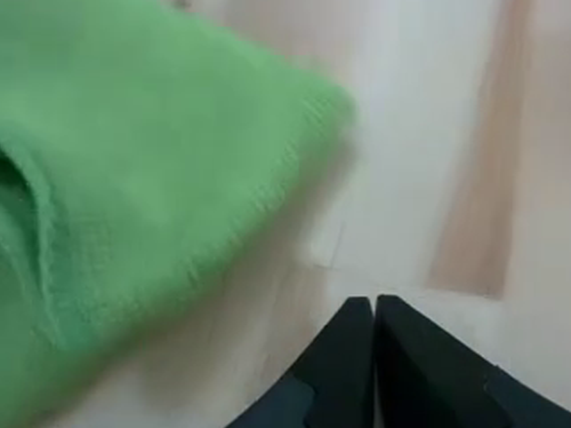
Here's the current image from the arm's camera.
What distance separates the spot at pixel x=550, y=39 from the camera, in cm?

14.2 centimeters

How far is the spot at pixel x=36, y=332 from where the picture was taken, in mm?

111 millimeters

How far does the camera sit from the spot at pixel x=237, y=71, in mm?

138 millimeters

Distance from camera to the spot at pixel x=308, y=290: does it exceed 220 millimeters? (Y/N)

N

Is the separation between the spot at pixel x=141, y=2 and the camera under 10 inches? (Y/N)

Y

